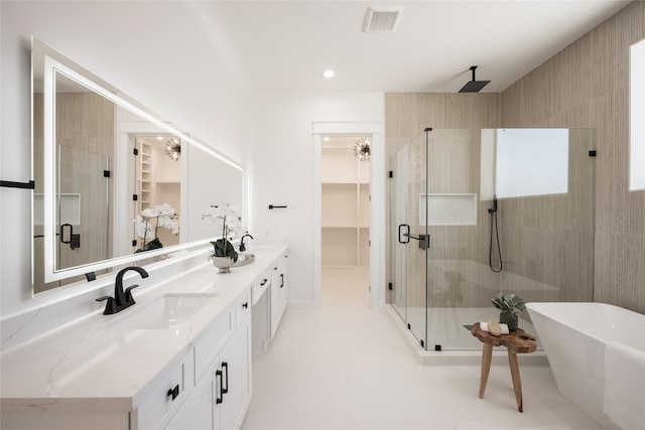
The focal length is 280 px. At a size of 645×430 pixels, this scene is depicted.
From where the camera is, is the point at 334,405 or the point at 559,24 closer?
the point at 334,405

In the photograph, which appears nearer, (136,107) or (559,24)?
(136,107)

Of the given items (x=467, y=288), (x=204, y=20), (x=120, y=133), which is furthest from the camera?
(x=467, y=288)

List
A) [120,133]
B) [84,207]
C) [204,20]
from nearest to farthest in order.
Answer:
[84,207] < [120,133] < [204,20]

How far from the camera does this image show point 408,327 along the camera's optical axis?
9.55ft

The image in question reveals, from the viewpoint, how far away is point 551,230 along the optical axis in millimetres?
2623

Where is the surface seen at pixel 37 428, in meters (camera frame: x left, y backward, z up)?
(0.68, -0.67, -0.51)

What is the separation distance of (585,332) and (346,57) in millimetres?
2933

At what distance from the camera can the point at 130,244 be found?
4.72ft

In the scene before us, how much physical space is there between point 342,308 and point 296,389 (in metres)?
1.77

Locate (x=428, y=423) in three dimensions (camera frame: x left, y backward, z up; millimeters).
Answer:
(-652, -1702, -1280)

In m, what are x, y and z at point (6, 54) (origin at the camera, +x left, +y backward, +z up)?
(0.99, -0.87, 0.50)

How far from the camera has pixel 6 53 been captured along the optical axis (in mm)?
866

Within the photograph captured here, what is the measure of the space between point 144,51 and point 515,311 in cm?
293

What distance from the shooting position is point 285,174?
12.2ft

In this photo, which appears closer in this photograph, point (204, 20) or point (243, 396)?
point (243, 396)

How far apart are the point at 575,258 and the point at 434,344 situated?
1.51 m

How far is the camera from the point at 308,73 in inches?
125

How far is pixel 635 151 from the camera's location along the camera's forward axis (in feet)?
6.95

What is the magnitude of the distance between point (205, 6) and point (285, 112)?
1.64 metres

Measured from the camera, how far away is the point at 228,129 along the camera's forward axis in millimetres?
2879

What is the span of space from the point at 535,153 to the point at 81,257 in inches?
137

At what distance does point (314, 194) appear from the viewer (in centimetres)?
370
